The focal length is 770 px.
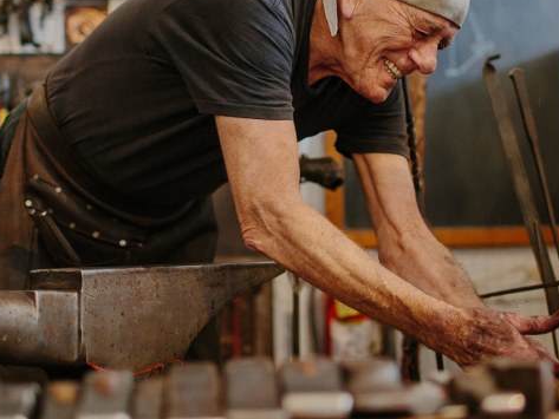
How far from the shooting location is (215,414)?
68 centimetres

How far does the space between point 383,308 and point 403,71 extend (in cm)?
57

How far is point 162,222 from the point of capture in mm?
1746

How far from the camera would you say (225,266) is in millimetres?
1459

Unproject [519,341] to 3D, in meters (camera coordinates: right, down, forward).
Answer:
(0.37, 0.20, 1.19)

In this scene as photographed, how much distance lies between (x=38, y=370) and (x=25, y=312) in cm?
32

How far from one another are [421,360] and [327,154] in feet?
3.11

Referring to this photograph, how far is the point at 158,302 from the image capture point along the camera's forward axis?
1337mm

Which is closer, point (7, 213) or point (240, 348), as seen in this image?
point (7, 213)

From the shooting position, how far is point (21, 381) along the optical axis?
1457 mm

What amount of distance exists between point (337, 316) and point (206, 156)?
1578 mm

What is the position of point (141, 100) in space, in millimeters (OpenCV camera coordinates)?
(-269, -211, 1499)

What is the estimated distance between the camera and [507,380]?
724mm

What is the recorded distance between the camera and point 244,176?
1282 millimetres

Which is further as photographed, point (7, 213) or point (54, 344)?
point (7, 213)

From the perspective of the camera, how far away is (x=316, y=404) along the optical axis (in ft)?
2.27

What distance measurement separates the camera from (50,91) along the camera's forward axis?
5.38 ft

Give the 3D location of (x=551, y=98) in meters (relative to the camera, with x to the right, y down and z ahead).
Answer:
(1.15, -0.47, 3.25)

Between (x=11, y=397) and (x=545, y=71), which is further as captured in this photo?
(x=545, y=71)

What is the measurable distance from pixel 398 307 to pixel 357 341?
73.1 inches

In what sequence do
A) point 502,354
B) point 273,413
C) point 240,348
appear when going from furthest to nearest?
point 240,348 → point 502,354 → point 273,413

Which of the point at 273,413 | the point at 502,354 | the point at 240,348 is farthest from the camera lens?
the point at 240,348

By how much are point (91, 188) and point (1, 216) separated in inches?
7.5
